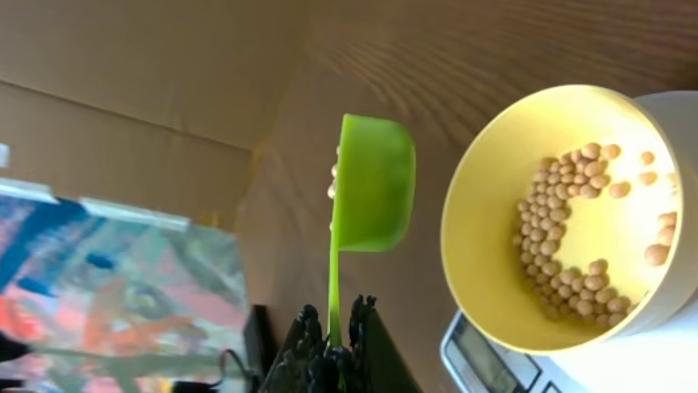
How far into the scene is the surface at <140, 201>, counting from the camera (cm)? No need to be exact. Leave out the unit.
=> 93
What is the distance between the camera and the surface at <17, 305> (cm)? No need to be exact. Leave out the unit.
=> 94
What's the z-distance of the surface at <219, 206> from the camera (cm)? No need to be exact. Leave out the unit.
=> 99
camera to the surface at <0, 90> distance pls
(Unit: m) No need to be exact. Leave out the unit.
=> 0.74
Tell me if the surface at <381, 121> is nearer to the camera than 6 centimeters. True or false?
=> false
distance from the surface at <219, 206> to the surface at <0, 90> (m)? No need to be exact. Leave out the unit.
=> 0.47
